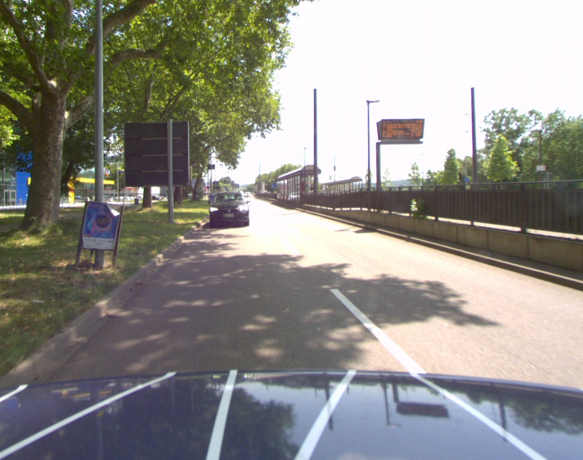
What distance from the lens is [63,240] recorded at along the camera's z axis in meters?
8.76

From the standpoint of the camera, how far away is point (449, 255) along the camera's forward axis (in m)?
8.63

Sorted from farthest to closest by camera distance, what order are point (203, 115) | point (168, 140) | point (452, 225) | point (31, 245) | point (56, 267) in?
point (203, 115), point (168, 140), point (452, 225), point (31, 245), point (56, 267)

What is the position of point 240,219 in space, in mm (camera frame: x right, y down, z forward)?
(-2330, -497, 15122)

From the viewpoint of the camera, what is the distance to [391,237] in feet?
38.2

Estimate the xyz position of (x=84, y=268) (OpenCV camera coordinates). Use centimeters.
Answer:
(-394, 75, 617)

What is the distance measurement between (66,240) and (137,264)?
3.21 m

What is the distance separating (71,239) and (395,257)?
8623 millimetres

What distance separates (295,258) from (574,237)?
16.5 ft

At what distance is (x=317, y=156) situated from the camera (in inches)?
1015

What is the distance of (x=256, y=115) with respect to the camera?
36.3 meters

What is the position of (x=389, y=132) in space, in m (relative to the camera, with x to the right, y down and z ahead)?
(3.60, -3.80, 13.94)

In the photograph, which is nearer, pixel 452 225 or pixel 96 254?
pixel 96 254

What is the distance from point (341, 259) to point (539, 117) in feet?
235

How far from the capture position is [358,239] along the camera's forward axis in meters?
11.8

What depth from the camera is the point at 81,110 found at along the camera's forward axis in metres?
9.88

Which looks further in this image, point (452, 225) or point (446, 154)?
point (446, 154)

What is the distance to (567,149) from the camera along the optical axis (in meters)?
62.8

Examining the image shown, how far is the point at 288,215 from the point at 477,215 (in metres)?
15.1

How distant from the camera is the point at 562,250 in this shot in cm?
658

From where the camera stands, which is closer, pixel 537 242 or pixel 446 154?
pixel 537 242

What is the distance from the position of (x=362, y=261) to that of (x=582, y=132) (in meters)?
72.5

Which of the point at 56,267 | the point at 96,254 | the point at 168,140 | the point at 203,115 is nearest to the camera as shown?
the point at 96,254
